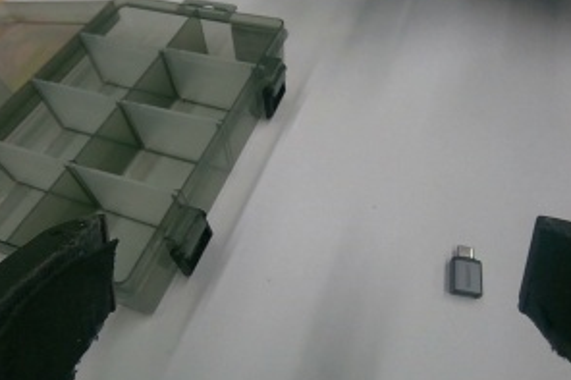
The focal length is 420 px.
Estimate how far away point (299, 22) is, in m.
0.340
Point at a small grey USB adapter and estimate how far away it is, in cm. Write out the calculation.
Position in the image: (465, 265)
Edge pixels: (450, 271), (481, 271)
Apparent span = 481 - 450 = 31 px
Real span ~ 1.5 cm
Depth = focal length * real span / apparent span = 420 * 1.5 / 31 = 20.3 cm
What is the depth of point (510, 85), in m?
0.289
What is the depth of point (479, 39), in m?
0.317
